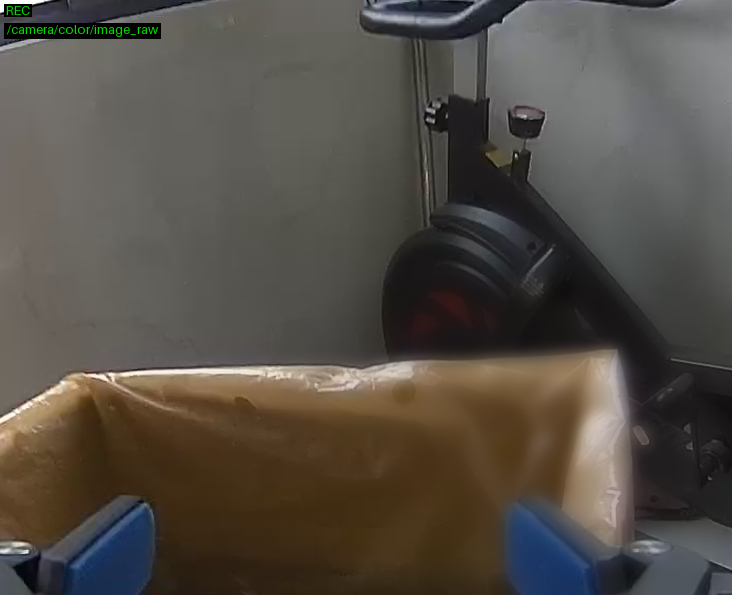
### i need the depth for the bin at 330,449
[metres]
0.36

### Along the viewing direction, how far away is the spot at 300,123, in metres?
1.41

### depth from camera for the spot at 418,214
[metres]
1.64

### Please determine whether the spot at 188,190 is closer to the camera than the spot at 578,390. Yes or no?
No

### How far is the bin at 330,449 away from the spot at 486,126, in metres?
0.90

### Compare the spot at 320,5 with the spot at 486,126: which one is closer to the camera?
spot at 486,126

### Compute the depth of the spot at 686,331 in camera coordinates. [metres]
1.28

